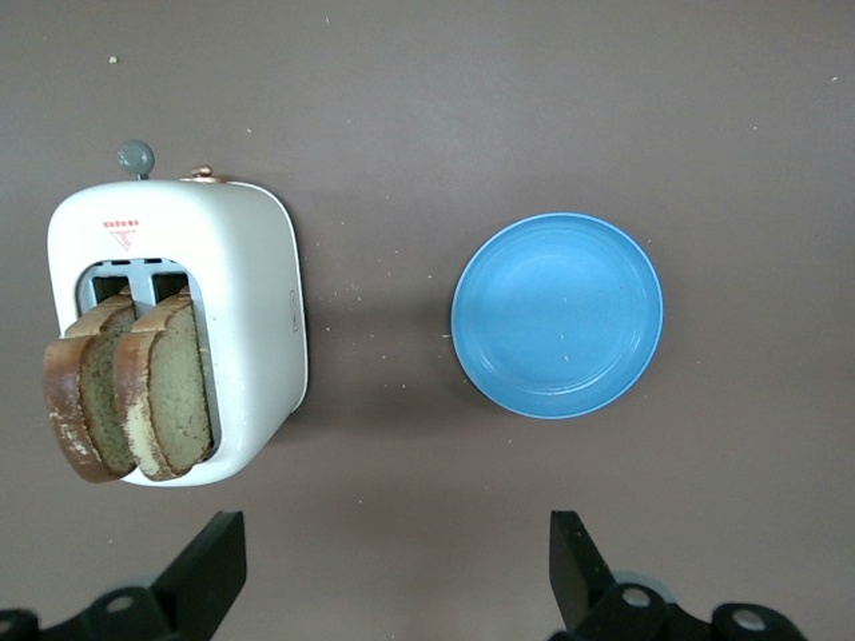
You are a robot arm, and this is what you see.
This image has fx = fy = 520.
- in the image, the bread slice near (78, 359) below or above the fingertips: above
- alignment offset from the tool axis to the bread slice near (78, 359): left by 19 cm, up by 3 cm
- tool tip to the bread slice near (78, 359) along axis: 13 cm
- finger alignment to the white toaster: left by 13 cm, up by 11 cm
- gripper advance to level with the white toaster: 18 cm
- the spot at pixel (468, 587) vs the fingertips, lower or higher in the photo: lower
